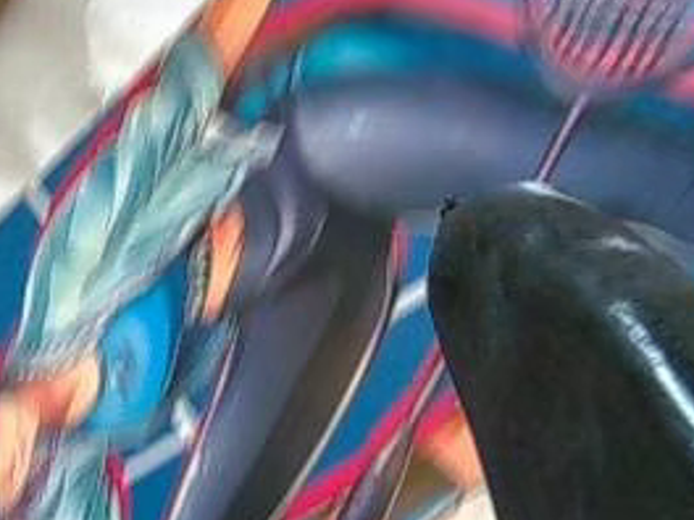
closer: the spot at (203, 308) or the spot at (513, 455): the spot at (513, 455)
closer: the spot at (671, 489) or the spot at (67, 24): the spot at (671, 489)
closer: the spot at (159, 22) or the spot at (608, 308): the spot at (608, 308)
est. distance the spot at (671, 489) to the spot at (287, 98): 13 centimetres
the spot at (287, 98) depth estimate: 19 centimetres
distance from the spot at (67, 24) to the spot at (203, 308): 13 centimetres
